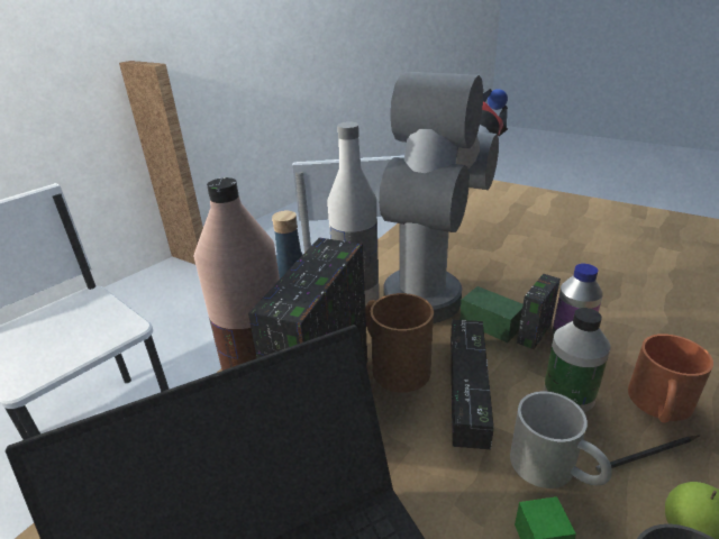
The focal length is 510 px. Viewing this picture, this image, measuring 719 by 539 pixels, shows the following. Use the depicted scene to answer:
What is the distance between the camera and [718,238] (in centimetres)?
100.1

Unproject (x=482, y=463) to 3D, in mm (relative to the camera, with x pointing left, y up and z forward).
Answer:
(-142, -224, 585)

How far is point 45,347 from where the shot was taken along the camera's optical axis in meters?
1.543

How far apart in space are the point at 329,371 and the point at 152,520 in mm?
203

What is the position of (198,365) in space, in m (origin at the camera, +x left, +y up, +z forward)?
(0.677, -0.403, 2.129)

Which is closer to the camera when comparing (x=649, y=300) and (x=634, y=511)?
(x=634, y=511)

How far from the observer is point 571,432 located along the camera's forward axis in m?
0.572

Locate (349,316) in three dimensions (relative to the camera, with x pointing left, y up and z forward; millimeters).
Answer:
(12, -58, 634)

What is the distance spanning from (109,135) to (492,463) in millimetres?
2473

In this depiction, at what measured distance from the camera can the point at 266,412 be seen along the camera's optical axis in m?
0.479

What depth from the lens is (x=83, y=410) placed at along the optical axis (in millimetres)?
1939

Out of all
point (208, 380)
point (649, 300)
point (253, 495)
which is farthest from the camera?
point (649, 300)

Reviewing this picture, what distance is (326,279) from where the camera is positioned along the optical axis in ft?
1.867

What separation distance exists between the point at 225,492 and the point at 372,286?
428mm

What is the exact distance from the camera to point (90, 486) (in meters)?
0.423

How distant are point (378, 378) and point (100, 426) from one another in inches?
14.42

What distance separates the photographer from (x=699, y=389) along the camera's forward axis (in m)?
0.601

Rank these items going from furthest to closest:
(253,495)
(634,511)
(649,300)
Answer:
1. (649,300)
2. (634,511)
3. (253,495)

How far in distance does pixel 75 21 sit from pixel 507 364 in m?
2.388

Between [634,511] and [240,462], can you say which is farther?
[634,511]

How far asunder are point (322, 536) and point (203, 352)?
1815 mm

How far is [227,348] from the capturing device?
1.923 feet
